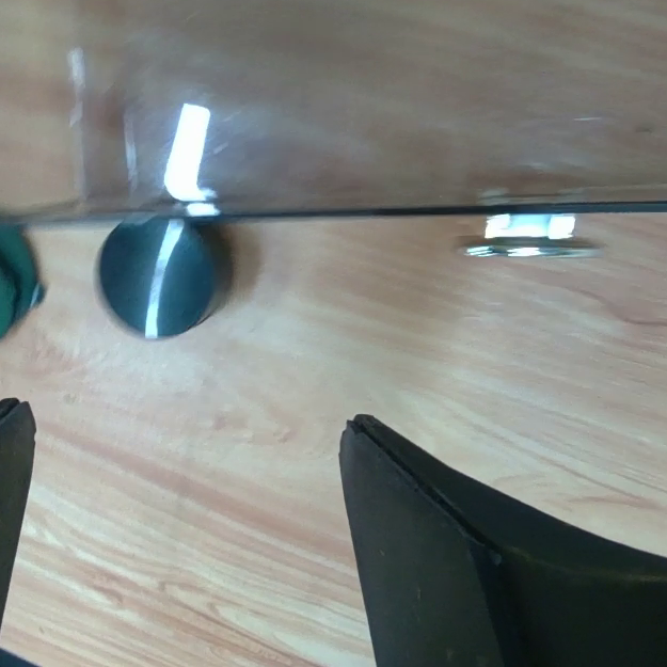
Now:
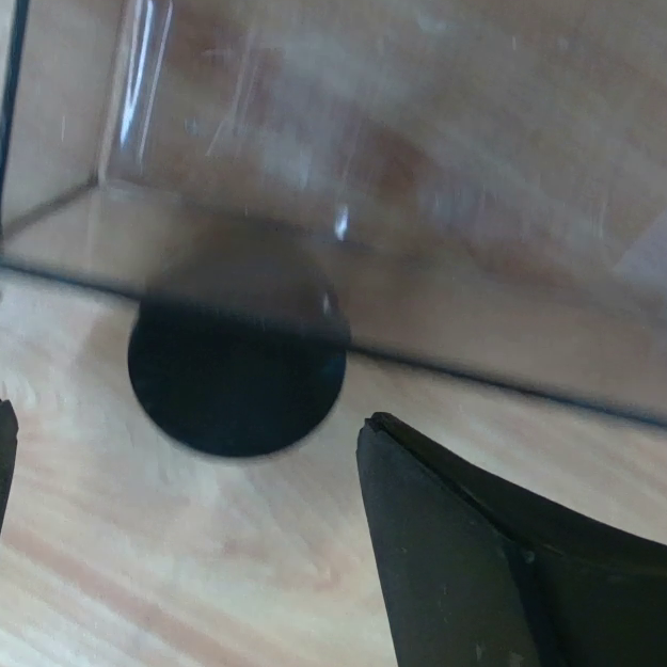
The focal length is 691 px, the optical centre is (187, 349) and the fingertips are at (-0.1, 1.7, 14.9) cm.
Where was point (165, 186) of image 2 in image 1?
[116, 195]
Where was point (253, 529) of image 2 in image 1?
[229, 405]
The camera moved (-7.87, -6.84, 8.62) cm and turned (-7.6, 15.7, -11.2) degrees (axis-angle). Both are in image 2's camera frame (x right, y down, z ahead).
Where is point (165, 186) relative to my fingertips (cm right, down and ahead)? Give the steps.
Same point in image 1: (116, 195)
Lens distortion: small
Corrected for the turn = (116, 195) rotated by (7.6, -15.7, 11.2) degrees = (-47, 50)
Disparity in x = -47 - 165 = -212 px
Pixels from centre = -47 - 187 = -234 px
Depth = (focal length × move right - pixels from centre × move ahead) / disparity = (691 × (-7.87) - (-234) × 8.62) / (-212) = (-5438.17 - (-2017.08)) / (-212) = -3421.09 / (-212) = 16.1 cm
Right of the camera = (x - centre x) × depth / focal length = (165 - 187) × 16.1 / 691 = -0.5 cm
Down from the camera = (y - centre y) × depth / focal length = (186 - 349) × 16.1 / 691 = -3.8 cm
From the fingertips = (right, down, depth) - fingertips = (-0.5, -3.8, 16.1) - (-0.1, 1.7, 14.9) = (-0.4, -5.5, 1.2) cm
Between the fingers? no
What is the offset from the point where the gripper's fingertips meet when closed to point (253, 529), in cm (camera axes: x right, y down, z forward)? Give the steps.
Same point in image 1: (229, 405)
Lens distortion: small
Corrected for the turn = (229, 405) rotated by (7.6, -15.7, 11.2) degrees = (35, 302)
Disparity in y = 302 - 529 = -227 px
Pixels from centre = 302 - 349 = -47 px
Depth = (focal length × move down - pixels from centre × move ahead) / disparity = (691 × (-6.84) - (-47) × 8.62) / (-227) = (-4726.44 - (-405.14)) / (-227) = -4321.3 / (-227) = 19.0 cm
Right of the camera = (x - centre x) × depth / focal length = (253 - 187) × 19.0 / 691 = 1.8 cm
Down from the camera = (y - centre y) × depth / focal length = (529 - 349) × 19.0 / 691 = 4.9 cm
From the fingertips = (right, down, depth) - fingertips = (1.8, 4.9, 19.0) - (-0.1, 1.7, 14.9) = (1.9, 3.2, 4.1) cm
Between the fingers? no
